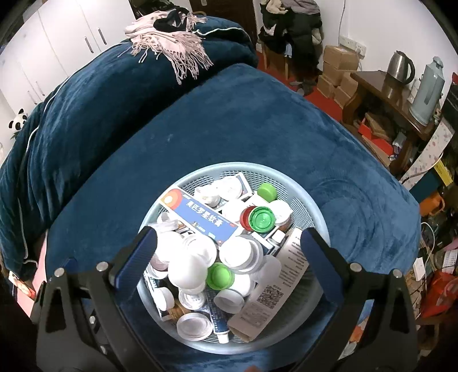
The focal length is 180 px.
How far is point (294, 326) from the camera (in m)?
0.122
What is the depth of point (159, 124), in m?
0.500
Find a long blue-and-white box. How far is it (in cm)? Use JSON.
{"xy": [200, 215], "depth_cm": 20.4}
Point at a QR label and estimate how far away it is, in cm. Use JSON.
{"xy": [272, 291], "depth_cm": 14.6}
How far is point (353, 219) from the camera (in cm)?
22.2
